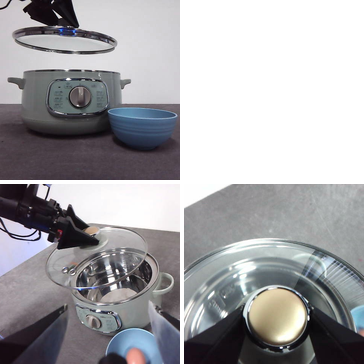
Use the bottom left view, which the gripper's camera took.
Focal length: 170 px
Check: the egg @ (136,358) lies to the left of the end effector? no
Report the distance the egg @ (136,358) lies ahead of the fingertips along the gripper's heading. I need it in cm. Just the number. 16.1
